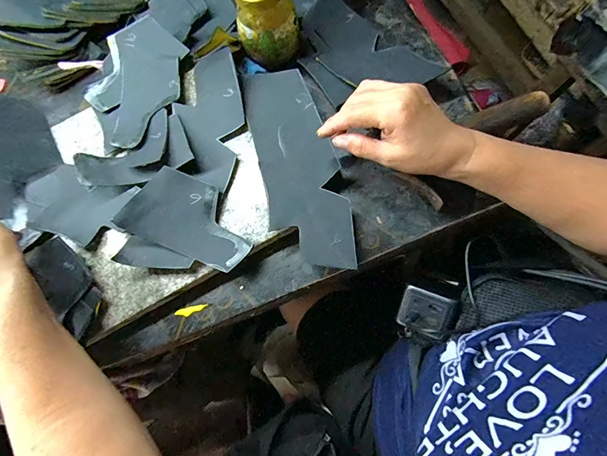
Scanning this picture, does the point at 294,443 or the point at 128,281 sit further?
the point at 294,443

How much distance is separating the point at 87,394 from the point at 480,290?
0.371m

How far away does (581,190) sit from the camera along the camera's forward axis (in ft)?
0.951

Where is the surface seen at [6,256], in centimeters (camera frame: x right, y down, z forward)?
(-23.5, 2.2, 25.6)

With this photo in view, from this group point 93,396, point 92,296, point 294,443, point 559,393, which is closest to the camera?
point 559,393

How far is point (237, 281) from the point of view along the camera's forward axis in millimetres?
354

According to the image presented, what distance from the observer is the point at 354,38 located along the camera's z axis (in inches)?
16.19

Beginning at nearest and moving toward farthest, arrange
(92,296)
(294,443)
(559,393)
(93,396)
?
(559,393) < (93,396) < (92,296) < (294,443)

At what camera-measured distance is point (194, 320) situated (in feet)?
1.134

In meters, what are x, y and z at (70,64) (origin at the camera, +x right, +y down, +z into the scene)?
(-0.298, -0.208, 0.415)

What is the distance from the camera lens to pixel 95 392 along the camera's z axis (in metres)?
0.254

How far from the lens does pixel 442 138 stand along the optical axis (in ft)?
0.930

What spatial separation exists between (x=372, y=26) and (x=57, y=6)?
42.8 centimetres

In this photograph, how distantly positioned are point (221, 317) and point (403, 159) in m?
0.242

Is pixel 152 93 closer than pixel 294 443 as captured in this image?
Yes

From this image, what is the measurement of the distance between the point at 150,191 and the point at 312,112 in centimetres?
19.5

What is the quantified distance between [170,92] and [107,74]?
3.85 inches

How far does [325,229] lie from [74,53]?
1.385 feet

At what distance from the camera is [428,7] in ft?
4.043

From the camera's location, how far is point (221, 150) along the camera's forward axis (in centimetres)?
37.0

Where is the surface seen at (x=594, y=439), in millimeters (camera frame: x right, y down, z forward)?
(160, 116, 178)

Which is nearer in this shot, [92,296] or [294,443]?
[92,296]

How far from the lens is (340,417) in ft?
1.557
